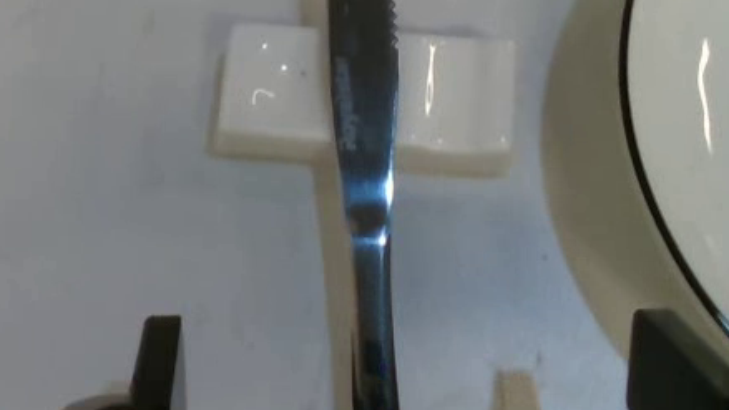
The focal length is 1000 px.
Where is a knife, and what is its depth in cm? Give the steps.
Pixel: (362, 39)
Endpoints: (338, 152), (393, 150)
Size in pixels = √((393 - 338)² + (152 - 150)²) = 55 px
Physical size ≈ 1.3 cm
Distance from the camera = focal length × physical size / size in pixels = 1000 × 1.3 / 55 = 23.6 cm
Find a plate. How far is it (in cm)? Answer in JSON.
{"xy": [684, 43], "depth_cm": 24.6}
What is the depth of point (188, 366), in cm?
25.1
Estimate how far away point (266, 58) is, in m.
0.259
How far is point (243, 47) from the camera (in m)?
0.261
